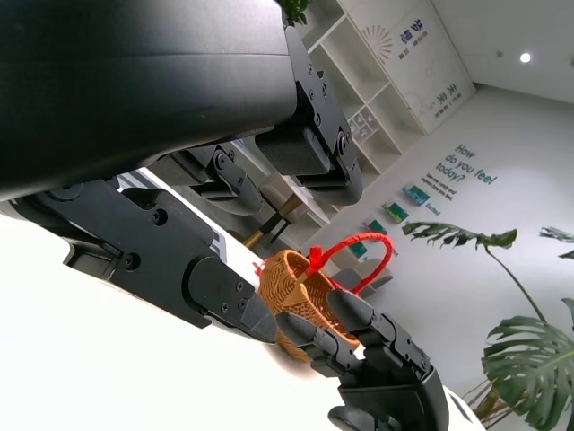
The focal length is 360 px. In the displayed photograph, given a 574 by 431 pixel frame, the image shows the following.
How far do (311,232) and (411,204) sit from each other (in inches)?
47.17

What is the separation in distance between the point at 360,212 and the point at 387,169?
1.951 ft

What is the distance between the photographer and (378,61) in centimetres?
347.4

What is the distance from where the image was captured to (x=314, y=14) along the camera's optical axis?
135.52 inches

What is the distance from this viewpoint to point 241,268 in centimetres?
64.8

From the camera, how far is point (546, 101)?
3175mm

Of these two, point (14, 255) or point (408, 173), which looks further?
point (408, 173)

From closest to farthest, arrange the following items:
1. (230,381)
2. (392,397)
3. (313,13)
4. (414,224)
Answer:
(392,397)
(230,381)
(414,224)
(313,13)

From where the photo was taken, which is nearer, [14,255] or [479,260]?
[14,255]

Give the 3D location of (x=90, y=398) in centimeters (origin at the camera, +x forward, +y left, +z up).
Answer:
(25.2, 14.5, -13.1)

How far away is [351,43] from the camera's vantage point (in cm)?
355.5

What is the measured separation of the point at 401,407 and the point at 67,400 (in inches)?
9.49

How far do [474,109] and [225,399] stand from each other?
406.2 cm

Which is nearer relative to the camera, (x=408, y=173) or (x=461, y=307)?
(x=461, y=307)

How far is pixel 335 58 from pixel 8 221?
12.236 feet

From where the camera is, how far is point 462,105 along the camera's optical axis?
12.516 feet

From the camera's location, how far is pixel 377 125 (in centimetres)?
395.9

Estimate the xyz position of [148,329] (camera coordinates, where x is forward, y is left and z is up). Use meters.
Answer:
(0.347, 0.141, -0.112)

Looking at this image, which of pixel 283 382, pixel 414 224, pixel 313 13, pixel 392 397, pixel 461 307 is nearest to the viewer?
pixel 392 397

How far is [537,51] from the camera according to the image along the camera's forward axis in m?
2.835

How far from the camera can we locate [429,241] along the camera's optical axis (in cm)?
317.3

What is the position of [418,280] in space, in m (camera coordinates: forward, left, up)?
(3.029, -1.079, -0.557)

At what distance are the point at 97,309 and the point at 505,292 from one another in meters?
2.869
